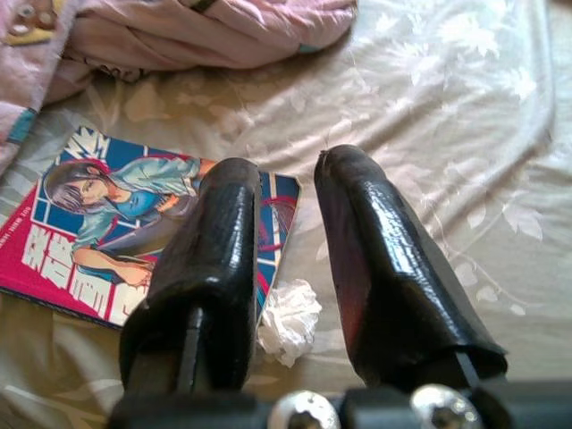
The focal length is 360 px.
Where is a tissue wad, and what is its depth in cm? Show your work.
Location: (286, 323)
Edge pixels: (276, 360), (303, 280)
Span in pixels = sqrt((303 - 276)**2 + (360 - 280)**2) = 84 px
Real span ~ 6.0 cm
Depth = focal length * real span / span in pixels = 360 * 6.0 / 84 = 25.7 cm
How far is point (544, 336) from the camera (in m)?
0.271
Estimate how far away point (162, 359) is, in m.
0.069
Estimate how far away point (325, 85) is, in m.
0.412
